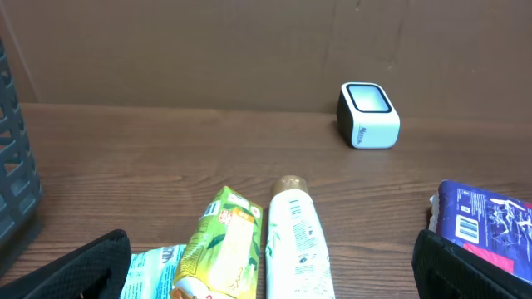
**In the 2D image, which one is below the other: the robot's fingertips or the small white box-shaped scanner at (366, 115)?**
the robot's fingertips

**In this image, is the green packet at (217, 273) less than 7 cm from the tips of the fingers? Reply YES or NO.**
NO

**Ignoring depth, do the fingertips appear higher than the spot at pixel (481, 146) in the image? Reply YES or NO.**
NO

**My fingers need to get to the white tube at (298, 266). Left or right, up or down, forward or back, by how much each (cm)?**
2.8 to the right, 12.3 down and 9.7 forward

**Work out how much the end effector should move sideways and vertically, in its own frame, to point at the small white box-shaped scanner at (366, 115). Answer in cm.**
17.8 to the right and 8.3 down

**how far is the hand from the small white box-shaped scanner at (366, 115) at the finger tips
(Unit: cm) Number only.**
43.5

